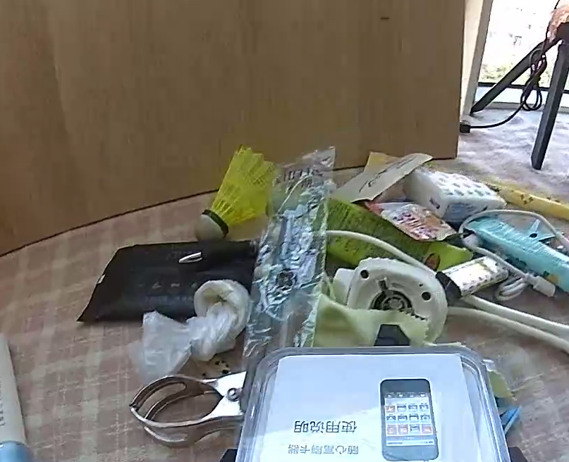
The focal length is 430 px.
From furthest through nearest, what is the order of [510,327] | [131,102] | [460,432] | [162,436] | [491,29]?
[491,29] → [131,102] → [510,327] → [162,436] → [460,432]

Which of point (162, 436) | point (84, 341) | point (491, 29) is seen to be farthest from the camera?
point (491, 29)

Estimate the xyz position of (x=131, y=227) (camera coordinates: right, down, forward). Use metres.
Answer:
(-0.143, -0.010, 0.390)

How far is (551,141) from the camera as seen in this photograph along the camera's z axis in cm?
48.3

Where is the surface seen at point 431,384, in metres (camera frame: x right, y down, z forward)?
(0.037, 0.039, 0.102)

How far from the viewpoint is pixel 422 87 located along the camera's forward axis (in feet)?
1.316

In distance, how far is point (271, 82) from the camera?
14.96 inches

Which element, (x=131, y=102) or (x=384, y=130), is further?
(x=384, y=130)

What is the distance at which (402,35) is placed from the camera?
1.229ft

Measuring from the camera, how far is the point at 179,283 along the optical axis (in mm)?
306

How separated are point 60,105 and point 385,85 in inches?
11.79

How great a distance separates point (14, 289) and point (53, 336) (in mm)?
93

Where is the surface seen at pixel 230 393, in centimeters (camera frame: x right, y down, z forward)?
(-3.2, 8.6, 22.3)

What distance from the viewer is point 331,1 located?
35.3 centimetres

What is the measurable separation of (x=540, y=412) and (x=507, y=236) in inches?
5.62

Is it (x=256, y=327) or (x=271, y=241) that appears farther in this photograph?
(x=271, y=241)

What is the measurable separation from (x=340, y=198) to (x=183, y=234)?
0.448ft

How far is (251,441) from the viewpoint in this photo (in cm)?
9.6

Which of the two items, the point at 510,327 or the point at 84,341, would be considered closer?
the point at 510,327

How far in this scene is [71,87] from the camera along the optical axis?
346 millimetres

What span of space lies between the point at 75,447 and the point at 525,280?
32.4cm

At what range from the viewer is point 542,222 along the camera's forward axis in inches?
12.83

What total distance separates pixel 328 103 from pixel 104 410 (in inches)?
12.40
